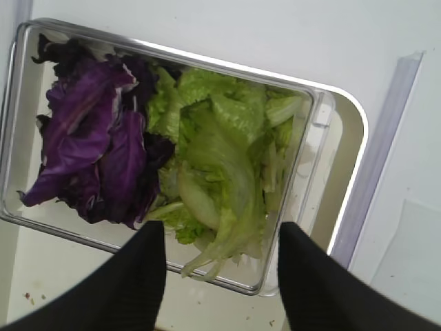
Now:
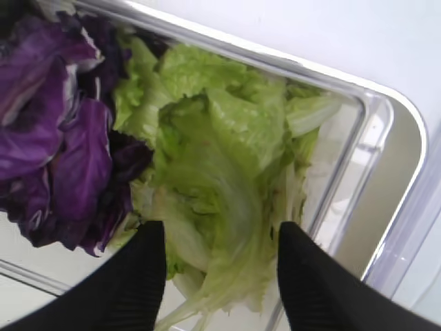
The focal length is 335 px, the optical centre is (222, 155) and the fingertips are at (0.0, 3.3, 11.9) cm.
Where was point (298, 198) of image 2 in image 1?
[279, 168]
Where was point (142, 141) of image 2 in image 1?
[167, 138]
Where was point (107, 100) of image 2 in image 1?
[142, 110]
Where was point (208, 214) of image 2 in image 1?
[217, 181]
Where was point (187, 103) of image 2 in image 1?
[197, 104]
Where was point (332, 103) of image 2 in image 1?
[296, 100]
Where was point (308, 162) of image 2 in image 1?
[286, 144]
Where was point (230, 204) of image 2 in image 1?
[232, 178]
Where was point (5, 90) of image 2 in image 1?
[71, 109]
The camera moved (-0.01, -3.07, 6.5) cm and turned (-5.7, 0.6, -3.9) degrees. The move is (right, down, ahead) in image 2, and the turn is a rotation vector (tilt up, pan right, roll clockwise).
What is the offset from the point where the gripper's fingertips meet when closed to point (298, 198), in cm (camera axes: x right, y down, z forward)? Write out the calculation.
Match in image 1: (279, 168)
Lens distortion: small
Corrected for the turn = (279, 168) rotated by (5.7, -0.6, 3.9) degrees = (276, 138)
Parallax in y = 138 - 198 = -60 px
Pixels from centre = 138 - 155 = -17 px
Depth = (focal length · move down - pixels from centre · move ahead) / parallax = (335 · (-3.07) - (-17) · 6.5) / (-60) = (-1028.45 - (-110.5)) / (-60) = -917.95 / (-60) = 15.3 cm
Right of the camera = (x - centre x) · depth / focal length = (298 - 222) · 15.3 / 335 = 3.5 cm
Down from the camera = (y - centre y) · depth / focal length = (198 - 155) · 15.3 / 335 = 2.0 cm
From the fingertips = (right, down, depth) - fingertips = (3.5, 2.0, 15.3) - (0.0, 3.3, 11.9) = (3.5, -1.3, 3.4) cm
Is that point where the fingertips would close? no
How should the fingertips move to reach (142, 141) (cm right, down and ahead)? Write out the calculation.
Match in image 1: (167, 138)
Lens distortion: small
Corrected for the turn = (167, 138) rotated by (5.7, -0.6, 3.9) degrees = (165, 100)
Parallax in y = 100 - 141 = -41 px
Pixels from centre = 100 - 155 = -55 px
Depth = (focal length · move down - pixels from centre · move ahead) / parallax = (335 · (-3.07) - (-55) · 6.5) / (-41) = (-1028.45 - (-357.5)) / (-41) = -670.95 / (-41) = 16.4 cm
Right of the camera = (x - centre x) · depth / focal length = (142 - 222) · 16.4 / 335 = -3.9 cm
Down from the camera = (y - centre y) · depth / focal length = (141 - 155) · 16.4 / 335 = -0.7 cm
From the fingertips = (right, down, depth) - fingertips = (-3.9, -0.7, 16.4) - (0.0, 3.3, 11.9) = (-3.9, -4.0, 4.5) cm
Is that point where the fingertips would close? no
